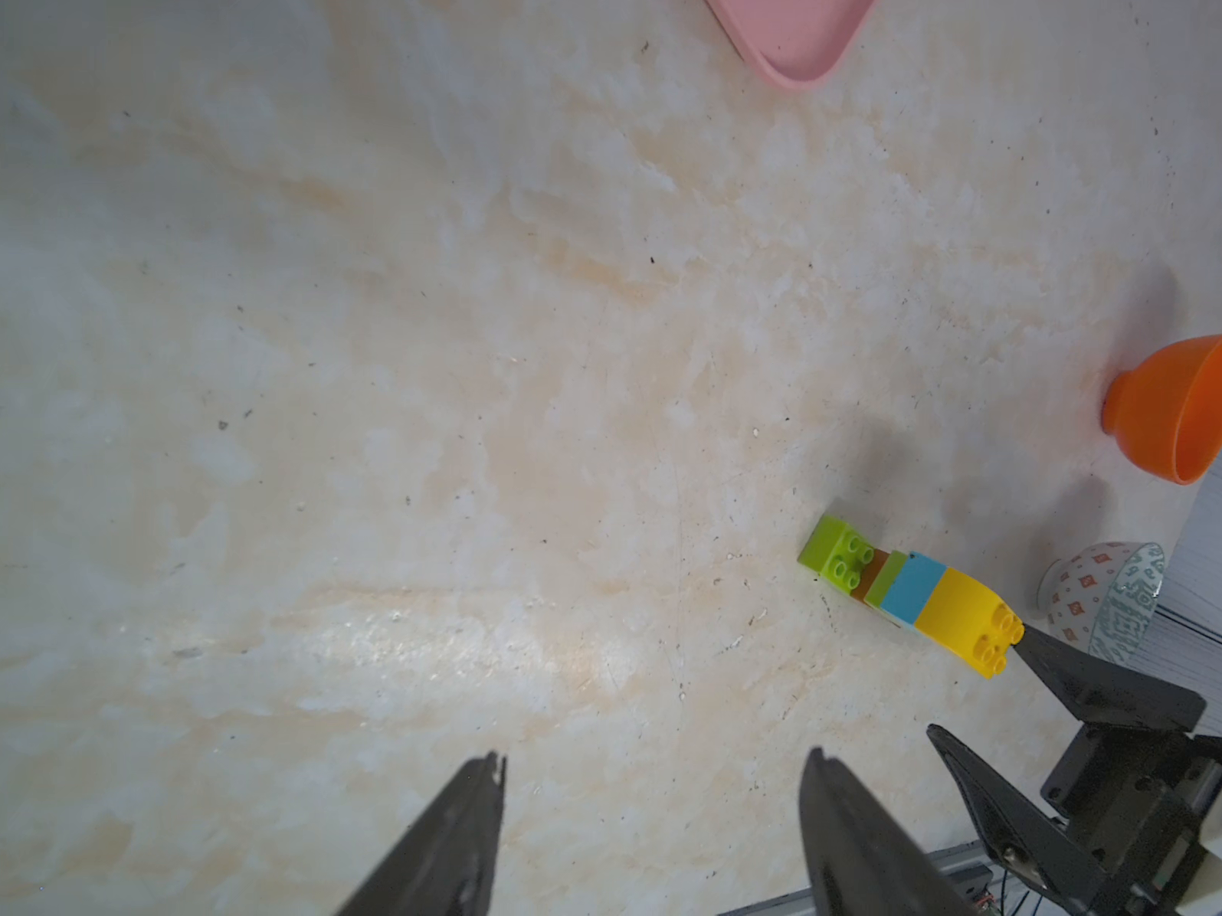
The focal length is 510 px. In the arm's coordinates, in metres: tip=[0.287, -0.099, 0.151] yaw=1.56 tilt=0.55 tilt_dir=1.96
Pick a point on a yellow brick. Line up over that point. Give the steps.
Yellow brick: pixel (966, 620)
Where the gripper would land: (473, 530)
Error right in the image ~ 0.195 m
Error up in the image ~ -0.047 m
Image right, in the arm's axes = (cos(yaw), sin(yaw)) = (cos(1.56), sin(1.56)) = (0.011, 1.000)
Image up, in the arm's axes = (-sin(yaw), cos(yaw)) = (-1.000, 0.011)
Move = error right * image right + error up * image up = 0.195 * (0.011, 1.000) + (-0.047) * (-1.000, 0.011) = (0.049, 0.194) m
New position = tip + move = (0.287, -0.099) + (0.049, 0.194) = (0.336, 0.095) m
Length of the move = sqrt(0.049**2 + 0.194**2) = 0.200 m
Lined up already (within 0.02 m)? 0.200 >= 0.02, so no
